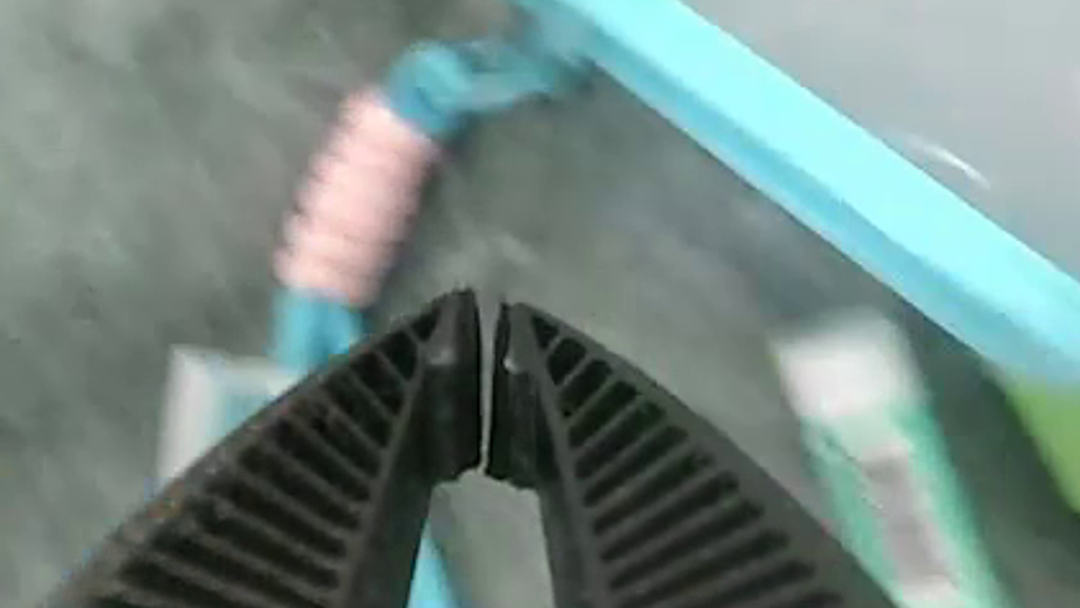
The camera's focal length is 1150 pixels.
Looking at this photo, what's the depth of the ribbed pink pull charm @ (x=357, y=201)? Tell me briefly.
I'd estimate 19.3 cm.
How wide is the ribbed pink pull charm @ (x=357, y=201) where the fingers would close on it? Tell me briefly.
Around 1.8 cm across.
How much length does the ribbed pink pull charm @ (x=357, y=201) have? Tell me briefly.
3.3 cm.
